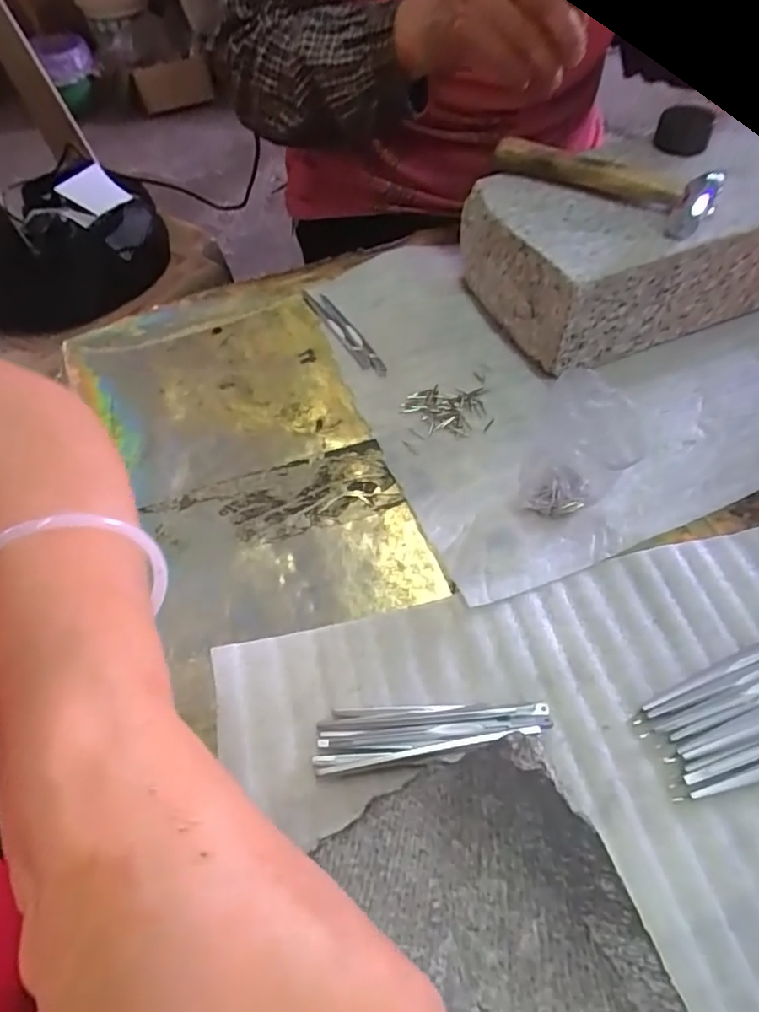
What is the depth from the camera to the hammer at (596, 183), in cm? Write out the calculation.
Edges: (494, 168), (717, 205)
True size across the view ≈ 15.0 cm
Size in the image = √((717 − 494)² + (205 − 168)²) = 226 px
Focal length ≈ 590 px
Distance from the camera = focal length × true size / size in the image = 590 × 15.0 / 226 = 39.2 cm
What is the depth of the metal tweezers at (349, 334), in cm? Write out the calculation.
Edges: (307, 292), (381, 377)
True size across the view ≈ 8.6 cm
Size in the image = √((381 − 307)² + (377 − 292)²) = 113 px
Distance from the camera = focal length × true size / size in the image = 590 × 8.6 / 113 = 44.9 cm
